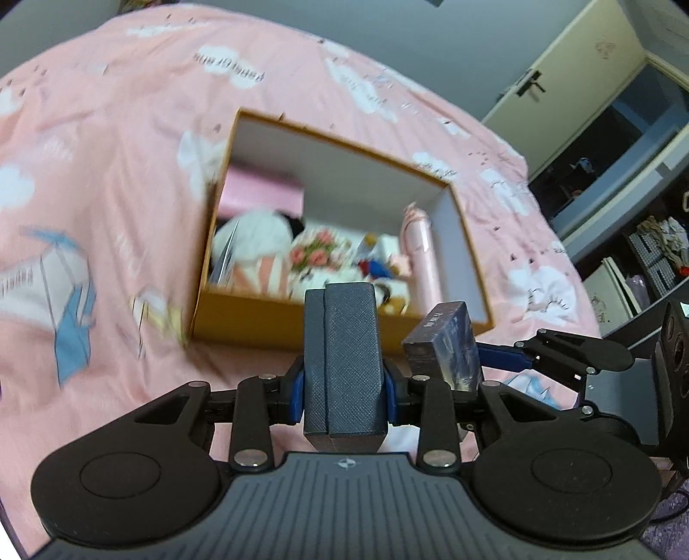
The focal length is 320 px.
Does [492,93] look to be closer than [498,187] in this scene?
No

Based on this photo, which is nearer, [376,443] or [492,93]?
[376,443]

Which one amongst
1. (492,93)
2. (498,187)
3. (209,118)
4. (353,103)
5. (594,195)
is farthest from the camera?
(594,195)

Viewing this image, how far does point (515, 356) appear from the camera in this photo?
8.27 inches

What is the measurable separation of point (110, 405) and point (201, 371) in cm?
9.5

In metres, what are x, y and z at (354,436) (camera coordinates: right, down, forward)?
(0.003, 0.056, 0.112)

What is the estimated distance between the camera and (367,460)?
6.1 cm

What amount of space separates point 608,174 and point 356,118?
3427mm

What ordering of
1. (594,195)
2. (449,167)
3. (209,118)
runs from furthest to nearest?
(594,195)
(449,167)
(209,118)

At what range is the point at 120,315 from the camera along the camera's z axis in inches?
8.38

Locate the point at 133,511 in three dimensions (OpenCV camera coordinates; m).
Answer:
(-0.038, 0.040, 0.038)

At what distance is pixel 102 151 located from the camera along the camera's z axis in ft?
0.798

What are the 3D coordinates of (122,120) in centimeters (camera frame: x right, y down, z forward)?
(-27.3, -20.4, 28.2)

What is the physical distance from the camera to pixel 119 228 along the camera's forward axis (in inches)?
9.71

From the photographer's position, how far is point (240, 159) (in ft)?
1.138

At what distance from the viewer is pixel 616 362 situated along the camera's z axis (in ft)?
0.548

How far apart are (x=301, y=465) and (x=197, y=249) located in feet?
0.934

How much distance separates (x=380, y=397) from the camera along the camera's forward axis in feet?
0.389

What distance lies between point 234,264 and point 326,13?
1.973 meters

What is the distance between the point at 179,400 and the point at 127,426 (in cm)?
2.3

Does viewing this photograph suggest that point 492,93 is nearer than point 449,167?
No

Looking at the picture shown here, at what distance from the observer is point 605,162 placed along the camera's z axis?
9.577 feet

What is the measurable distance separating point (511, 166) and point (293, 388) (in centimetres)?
140.4
